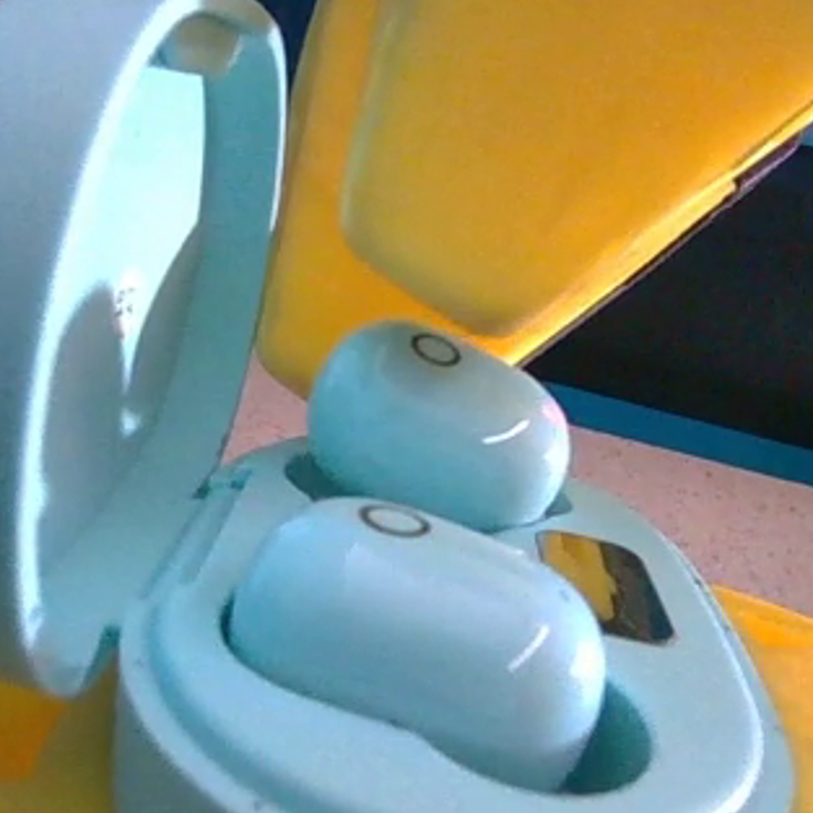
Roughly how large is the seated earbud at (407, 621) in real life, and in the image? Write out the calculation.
Real size ≈ 2.1 cm
Edges: (257, 556), (600, 705)
Size in pixels = √((600 - 257)² + (705 - 556)²) = 374 px
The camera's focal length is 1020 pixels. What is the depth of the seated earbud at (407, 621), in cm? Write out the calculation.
Depth = focal length · real size / size in pixels = 1020 · 2.1 / 374 = 5.7 cm
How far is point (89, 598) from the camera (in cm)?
6.3
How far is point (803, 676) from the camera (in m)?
0.069
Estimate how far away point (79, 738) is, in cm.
6.2
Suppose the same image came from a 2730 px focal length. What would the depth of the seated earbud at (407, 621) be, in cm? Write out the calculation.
Depth = focal length · real size / size in pixels = 2730 · 2.1 / 374 = 15.3 cm
